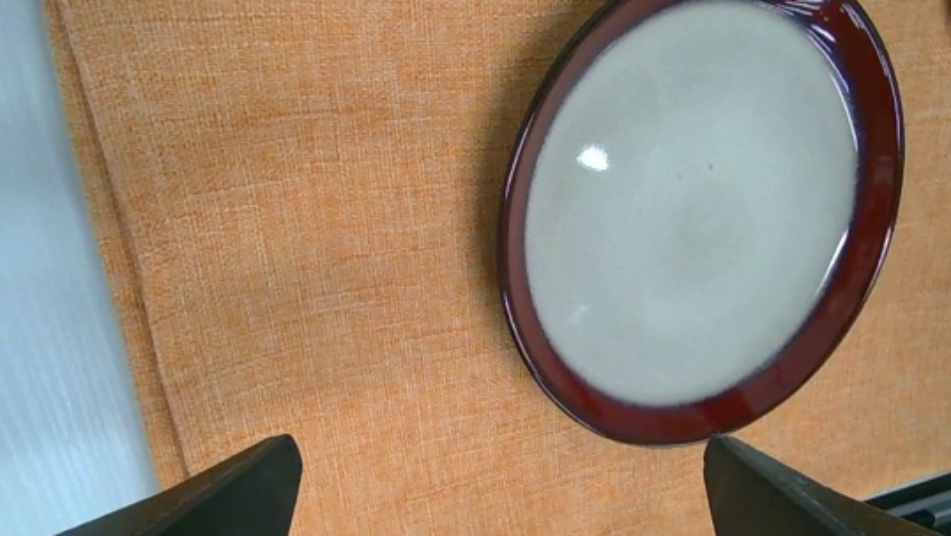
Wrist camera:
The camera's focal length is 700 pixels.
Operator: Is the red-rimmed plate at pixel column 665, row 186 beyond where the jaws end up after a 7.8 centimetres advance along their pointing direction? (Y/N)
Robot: Y
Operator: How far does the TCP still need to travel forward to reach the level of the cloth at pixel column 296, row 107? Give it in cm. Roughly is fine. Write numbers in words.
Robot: thirteen centimetres
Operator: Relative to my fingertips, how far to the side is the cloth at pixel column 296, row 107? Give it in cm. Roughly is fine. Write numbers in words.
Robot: seven centimetres to the left
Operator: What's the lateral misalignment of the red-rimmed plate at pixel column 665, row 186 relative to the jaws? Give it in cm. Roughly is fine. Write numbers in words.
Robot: seven centimetres to the right
